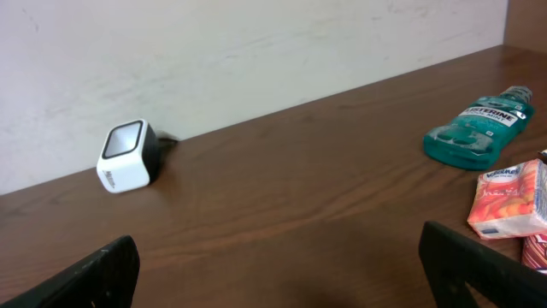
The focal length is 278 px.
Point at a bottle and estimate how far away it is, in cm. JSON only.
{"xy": [478, 128], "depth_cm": 32.3}
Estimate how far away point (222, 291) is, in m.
0.277
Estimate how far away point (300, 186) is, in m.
0.380
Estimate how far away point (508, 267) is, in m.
0.062
